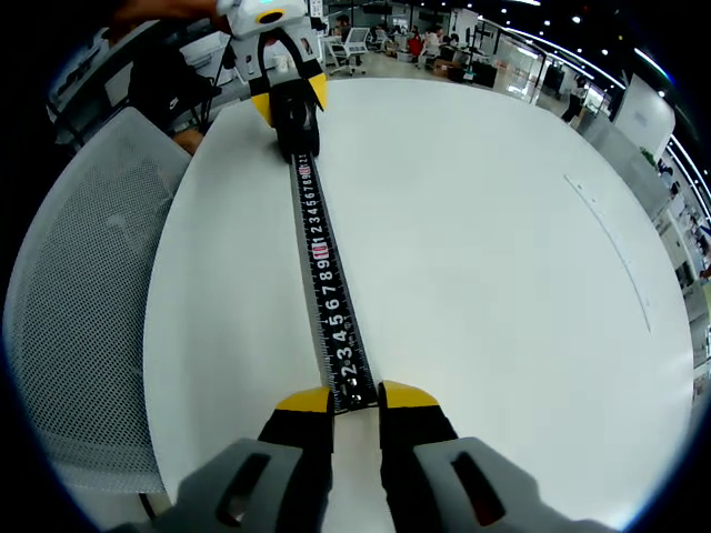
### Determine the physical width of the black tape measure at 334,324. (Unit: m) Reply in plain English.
Width-wise, the black tape measure at 334,324 comes in at 0.026 metres.

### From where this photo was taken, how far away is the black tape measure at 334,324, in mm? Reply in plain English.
The depth of the black tape measure at 334,324 is 135 millimetres.

